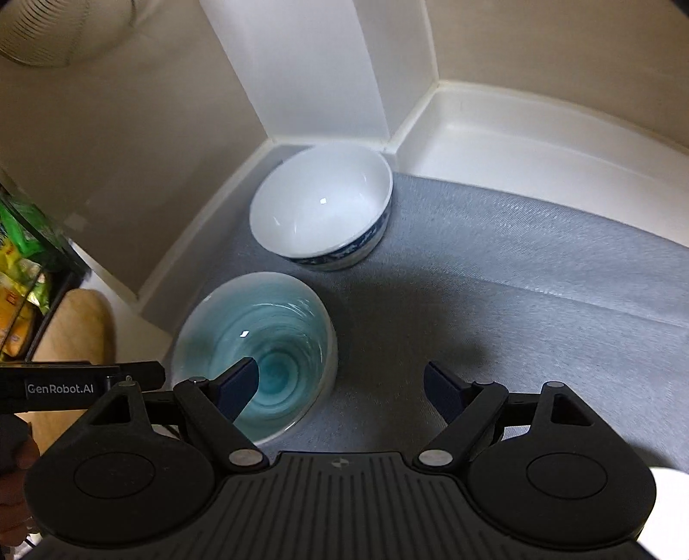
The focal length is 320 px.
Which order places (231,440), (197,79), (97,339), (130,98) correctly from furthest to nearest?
(97,339)
(197,79)
(130,98)
(231,440)

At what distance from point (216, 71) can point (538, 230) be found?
0.323 metres

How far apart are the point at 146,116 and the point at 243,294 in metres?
0.174

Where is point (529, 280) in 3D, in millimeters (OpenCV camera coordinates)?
(140, -7, 212)

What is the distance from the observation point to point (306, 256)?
0.212m

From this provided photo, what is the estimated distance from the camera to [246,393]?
0.378ft

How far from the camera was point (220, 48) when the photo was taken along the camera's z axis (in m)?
0.227

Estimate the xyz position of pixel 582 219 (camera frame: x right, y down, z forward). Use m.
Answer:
(0.204, -0.059, 0.212)

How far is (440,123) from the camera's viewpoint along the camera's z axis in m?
0.329

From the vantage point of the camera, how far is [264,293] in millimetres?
224

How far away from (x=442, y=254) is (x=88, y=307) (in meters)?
0.441

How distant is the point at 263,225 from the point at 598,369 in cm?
27.4

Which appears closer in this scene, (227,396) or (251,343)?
(227,396)

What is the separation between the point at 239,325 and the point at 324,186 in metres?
0.137

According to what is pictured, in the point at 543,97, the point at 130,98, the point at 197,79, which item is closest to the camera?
the point at 130,98

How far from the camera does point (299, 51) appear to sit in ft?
0.695

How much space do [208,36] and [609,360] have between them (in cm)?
42.5

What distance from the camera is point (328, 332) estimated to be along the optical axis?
0.600 feet

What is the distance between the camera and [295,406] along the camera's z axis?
0.699ft

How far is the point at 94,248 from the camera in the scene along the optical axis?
20.2cm

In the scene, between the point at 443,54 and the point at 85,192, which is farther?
the point at 443,54

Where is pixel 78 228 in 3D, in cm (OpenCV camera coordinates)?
(-20.7, -4.8, 18.4)

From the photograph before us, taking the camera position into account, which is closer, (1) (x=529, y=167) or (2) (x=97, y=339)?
(1) (x=529, y=167)
